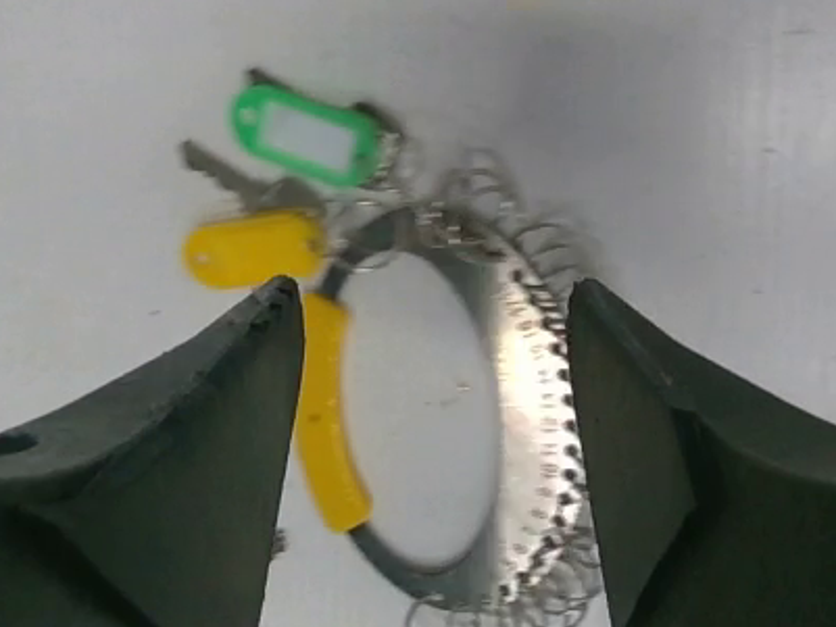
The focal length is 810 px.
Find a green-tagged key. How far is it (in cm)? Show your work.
Position in the image: (326, 142)
Edges: (295, 171), (316, 101)
Size in pixels = sqrt((316 - 295)^2 + (171 - 101)^2) = 73 px
Physical size ≈ 2.2 cm
Distance = focal length * physical size / size in pixels = 810 * 2.2 / 73 = 24.4 cm
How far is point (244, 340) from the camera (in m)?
0.109
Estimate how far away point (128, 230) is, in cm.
26.7
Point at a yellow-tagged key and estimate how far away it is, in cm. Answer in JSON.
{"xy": [247, 251], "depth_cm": 25.4}
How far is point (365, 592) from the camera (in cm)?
27.3
